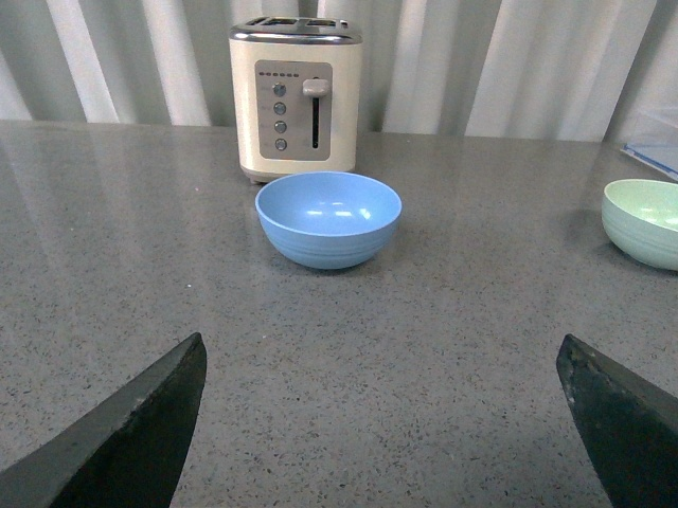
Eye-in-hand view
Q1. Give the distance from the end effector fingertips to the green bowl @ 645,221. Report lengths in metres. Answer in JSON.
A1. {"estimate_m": 0.393}

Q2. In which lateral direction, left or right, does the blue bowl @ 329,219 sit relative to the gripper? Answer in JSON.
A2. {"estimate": "left"}

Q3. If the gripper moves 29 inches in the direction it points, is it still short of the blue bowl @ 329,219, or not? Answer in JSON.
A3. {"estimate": false}

